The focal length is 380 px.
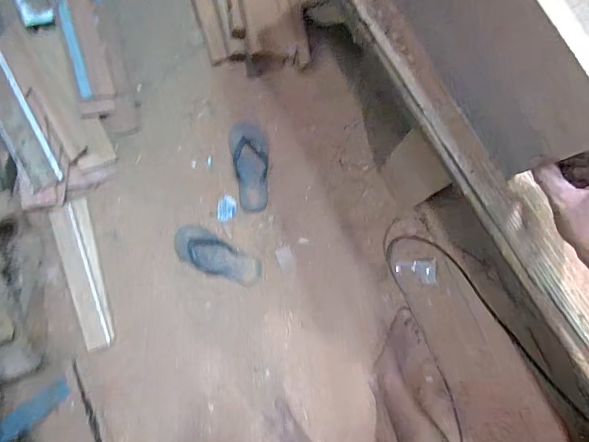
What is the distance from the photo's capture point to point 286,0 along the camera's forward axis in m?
1.096

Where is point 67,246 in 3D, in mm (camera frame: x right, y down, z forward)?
(-706, 79, 1134)

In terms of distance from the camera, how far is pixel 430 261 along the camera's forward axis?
1090 millimetres

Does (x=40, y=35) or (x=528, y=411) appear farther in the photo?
(x=40, y=35)

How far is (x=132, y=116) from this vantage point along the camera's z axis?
1211 millimetres

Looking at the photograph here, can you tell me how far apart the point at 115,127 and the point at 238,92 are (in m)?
0.421

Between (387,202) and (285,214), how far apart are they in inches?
11.90

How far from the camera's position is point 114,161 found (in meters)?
1.198

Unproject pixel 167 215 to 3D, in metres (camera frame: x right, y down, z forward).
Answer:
(-0.411, -0.018, 1.195)

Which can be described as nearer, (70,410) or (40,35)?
(70,410)

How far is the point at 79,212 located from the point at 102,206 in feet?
0.233

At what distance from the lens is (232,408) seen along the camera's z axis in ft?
3.671

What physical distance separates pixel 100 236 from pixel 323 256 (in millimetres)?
708

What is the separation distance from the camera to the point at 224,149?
1.168 m

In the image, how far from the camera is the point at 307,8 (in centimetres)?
108.5

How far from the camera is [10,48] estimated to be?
1.161 metres

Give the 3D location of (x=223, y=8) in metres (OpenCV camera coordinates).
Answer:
(-0.227, -0.673, 1.176)

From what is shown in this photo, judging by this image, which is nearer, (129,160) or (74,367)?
(74,367)

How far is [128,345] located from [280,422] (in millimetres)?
506

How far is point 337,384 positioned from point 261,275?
380mm

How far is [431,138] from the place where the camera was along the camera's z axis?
57.1 cm
